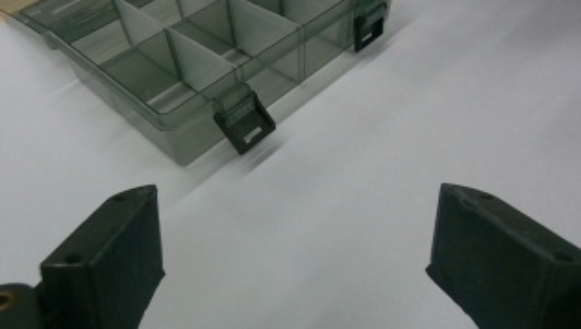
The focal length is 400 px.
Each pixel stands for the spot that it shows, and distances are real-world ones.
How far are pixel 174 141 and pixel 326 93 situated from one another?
0.342 ft

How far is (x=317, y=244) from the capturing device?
18.9 centimetres

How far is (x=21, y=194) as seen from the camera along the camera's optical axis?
0.700ft

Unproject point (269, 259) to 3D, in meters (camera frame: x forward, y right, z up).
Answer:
(0.185, -0.010, -0.044)

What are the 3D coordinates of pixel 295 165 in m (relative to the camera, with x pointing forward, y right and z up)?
(0.221, 0.002, -0.001)

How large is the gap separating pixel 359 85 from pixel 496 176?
0.319 ft

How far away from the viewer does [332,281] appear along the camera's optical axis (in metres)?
0.177

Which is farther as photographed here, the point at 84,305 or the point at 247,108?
the point at 247,108

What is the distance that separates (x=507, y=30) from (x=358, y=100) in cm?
13.0

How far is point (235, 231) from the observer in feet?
0.639

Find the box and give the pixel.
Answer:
(215, 43)

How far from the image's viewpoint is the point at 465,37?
0.951 ft

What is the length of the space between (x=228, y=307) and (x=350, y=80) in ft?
0.539

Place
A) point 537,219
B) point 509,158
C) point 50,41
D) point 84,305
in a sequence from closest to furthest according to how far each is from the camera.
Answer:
point 84,305
point 537,219
point 509,158
point 50,41

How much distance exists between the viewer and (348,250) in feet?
0.614

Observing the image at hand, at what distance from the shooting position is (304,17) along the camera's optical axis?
0.959 feet

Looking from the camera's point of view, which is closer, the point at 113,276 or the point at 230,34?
the point at 113,276

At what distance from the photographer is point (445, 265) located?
96 mm
